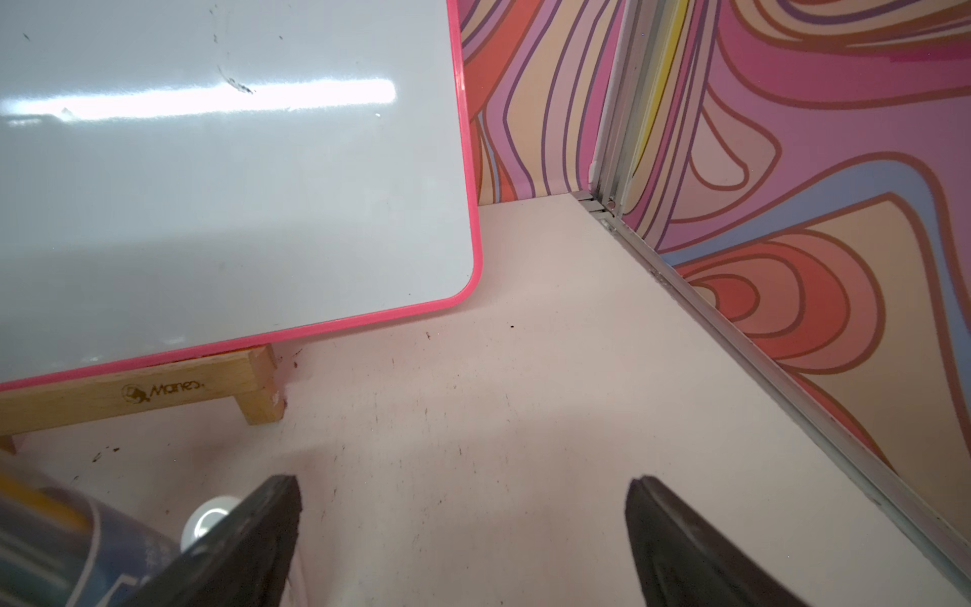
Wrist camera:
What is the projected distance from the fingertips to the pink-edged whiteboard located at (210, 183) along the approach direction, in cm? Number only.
12.5
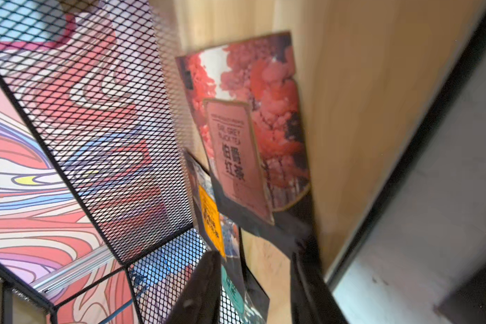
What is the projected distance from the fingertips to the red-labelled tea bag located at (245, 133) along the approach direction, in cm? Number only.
2.8
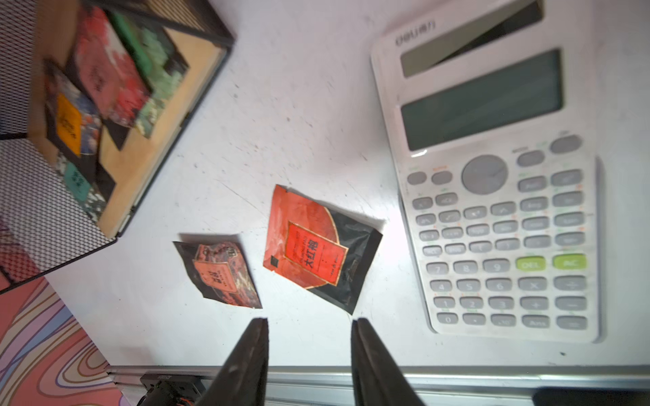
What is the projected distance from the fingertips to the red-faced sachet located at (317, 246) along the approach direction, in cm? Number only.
8.4
